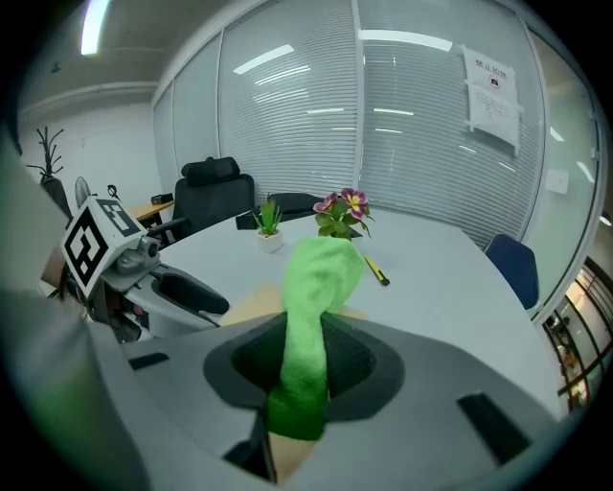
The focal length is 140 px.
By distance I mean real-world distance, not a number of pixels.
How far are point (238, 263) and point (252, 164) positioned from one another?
892 mm

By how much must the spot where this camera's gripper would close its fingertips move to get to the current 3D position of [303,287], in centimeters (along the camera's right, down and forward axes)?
(0.5, -2.0, 0.2)

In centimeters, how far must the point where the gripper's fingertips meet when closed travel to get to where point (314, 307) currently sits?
1.5

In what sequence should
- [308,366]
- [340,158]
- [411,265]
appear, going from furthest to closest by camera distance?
[340,158]
[411,265]
[308,366]

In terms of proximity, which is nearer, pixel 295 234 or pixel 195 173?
pixel 295 234

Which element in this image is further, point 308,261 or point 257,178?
point 257,178

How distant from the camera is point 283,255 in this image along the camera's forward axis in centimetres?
33.6

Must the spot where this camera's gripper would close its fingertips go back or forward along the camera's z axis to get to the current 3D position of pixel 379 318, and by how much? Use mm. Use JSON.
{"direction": "forward", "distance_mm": 81}

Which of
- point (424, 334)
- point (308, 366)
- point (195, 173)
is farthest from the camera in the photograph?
point (195, 173)

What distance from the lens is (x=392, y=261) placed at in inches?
12.24

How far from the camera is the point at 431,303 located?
0.197 m

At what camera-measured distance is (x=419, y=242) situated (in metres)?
0.391

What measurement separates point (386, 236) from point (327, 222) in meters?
0.278

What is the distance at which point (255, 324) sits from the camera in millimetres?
82

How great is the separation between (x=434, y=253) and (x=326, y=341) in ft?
1.395

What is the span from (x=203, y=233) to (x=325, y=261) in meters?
0.491

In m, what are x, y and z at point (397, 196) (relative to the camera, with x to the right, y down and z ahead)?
(0.460, -0.241, 0.645)

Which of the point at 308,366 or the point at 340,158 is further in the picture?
the point at 340,158

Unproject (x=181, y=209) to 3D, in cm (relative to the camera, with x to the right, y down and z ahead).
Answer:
(-83.7, -22.9, 78.1)

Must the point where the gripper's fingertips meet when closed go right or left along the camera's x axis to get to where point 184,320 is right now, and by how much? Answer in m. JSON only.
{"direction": "left", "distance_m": 0.099}

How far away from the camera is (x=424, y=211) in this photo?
60.5cm

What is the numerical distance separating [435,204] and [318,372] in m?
0.844

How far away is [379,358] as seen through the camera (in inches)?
1.88

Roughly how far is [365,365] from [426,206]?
82.5 cm

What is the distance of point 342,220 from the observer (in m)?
0.244

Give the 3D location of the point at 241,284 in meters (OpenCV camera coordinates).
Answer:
(-0.120, 0.076, 0.251)

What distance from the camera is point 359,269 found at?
129 millimetres
